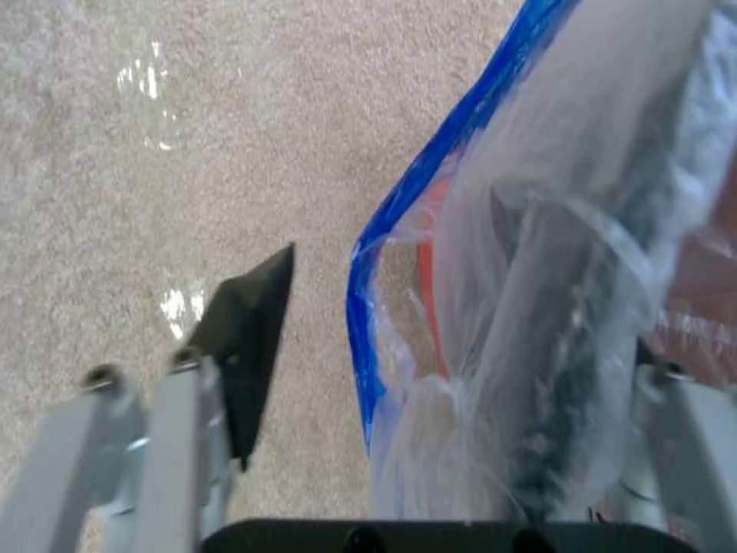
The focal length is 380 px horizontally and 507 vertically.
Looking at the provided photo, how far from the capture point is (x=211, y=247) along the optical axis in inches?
12.13

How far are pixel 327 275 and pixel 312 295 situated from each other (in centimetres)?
1.8

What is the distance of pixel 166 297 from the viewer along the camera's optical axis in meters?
0.311

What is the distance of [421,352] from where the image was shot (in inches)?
12.80

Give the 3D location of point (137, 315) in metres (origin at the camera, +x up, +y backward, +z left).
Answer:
(-0.026, -0.312, 0.193)

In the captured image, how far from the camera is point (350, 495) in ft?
1.128

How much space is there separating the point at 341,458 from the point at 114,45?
0.312m

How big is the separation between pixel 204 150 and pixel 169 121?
0.031 m

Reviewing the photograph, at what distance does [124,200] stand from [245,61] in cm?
12.8

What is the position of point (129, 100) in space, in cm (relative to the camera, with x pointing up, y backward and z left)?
(10.1, -29.2, 18.6)

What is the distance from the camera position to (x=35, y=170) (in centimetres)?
29.6

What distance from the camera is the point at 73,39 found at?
0.285 m

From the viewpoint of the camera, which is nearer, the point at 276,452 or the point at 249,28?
the point at 249,28

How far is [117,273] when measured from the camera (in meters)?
0.307

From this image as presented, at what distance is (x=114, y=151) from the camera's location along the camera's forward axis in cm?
29.6

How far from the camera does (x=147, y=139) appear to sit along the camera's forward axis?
296 millimetres

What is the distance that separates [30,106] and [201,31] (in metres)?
0.141

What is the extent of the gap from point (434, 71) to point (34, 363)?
1.229 ft

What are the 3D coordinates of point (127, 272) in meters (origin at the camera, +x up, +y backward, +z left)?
(0.001, -0.307, 0.198)
